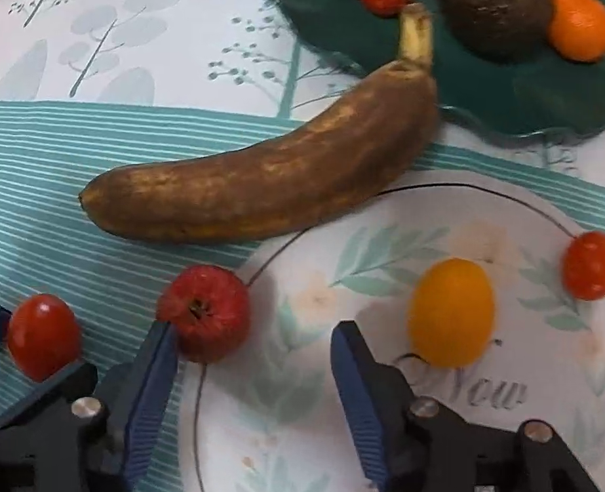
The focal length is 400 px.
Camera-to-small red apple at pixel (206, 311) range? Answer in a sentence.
Looking through the camera, the small red apple at pixel (206, 311) is about 125 mm away.
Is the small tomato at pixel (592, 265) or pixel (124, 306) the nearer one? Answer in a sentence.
Looking at the small tomato at pixel (592, 265) and pixel (124, 306), the camera sits closer to the small tomato at pixel (592, 265).
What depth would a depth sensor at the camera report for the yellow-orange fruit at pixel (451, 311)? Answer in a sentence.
The estimated depth of the yellow-orange fruit at pixel (451, 311) from the camera is 121 mm.
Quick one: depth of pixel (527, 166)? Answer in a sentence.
From the viewpoint of this photo, pixel (527, 166) is 163 mm away.
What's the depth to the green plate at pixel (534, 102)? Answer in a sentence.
Looking through the camera, the green plate at pixel (534, 102) is about 161 mm away.
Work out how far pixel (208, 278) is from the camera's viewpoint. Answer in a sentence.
Pixel (208, 278) sits 129 mm from the camera.
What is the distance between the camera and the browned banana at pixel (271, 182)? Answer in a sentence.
In camera coordinates, the browned banana at pixel (271, 182) has a depth of 131 mm.
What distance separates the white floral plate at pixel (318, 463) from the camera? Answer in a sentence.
The camera sees the white floral plate at pixel (318, 463) at a depth of 132 mm.
